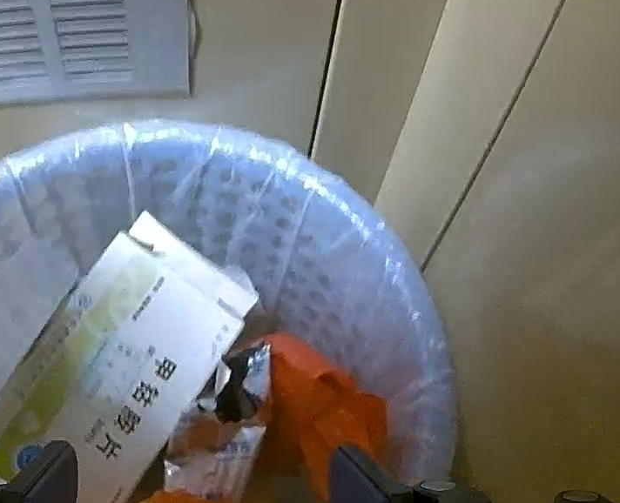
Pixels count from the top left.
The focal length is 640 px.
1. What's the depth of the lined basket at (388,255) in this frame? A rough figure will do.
About 0.27 metres
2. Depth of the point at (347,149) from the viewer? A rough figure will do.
About 0.32 metres
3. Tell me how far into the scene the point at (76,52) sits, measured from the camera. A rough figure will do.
About 0.25 metres
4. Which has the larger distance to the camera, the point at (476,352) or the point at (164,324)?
The point at (164,324)
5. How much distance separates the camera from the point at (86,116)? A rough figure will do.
About 0.28 metres
